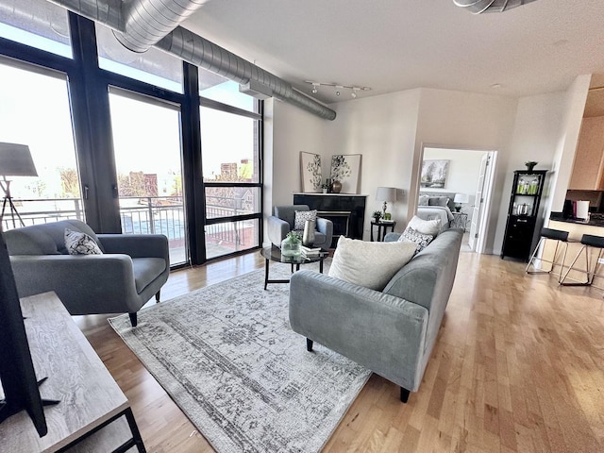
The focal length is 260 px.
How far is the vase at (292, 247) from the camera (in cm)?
277.1
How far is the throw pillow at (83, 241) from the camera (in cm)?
197.8
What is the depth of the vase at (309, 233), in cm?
307.6
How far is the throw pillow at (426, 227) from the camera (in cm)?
260.2
